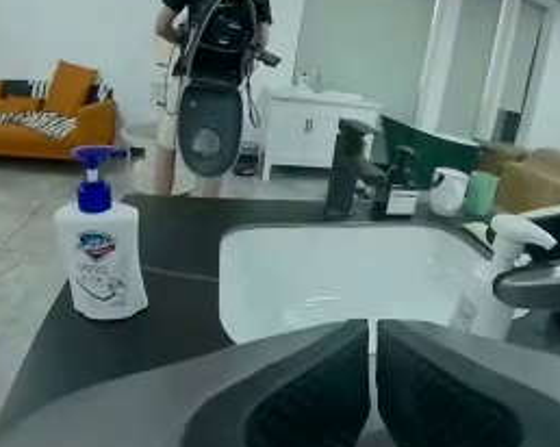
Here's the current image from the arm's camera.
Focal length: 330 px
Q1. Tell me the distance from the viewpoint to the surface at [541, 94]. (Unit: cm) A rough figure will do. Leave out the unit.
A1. 327

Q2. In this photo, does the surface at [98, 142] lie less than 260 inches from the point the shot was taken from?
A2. Yes.

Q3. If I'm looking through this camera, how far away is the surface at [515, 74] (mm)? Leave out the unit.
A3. 3286

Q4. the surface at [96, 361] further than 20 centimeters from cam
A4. Yes.

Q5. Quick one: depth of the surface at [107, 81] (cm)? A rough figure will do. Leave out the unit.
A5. 280

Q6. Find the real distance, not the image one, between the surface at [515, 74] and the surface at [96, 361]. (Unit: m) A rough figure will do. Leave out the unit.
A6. 4.86

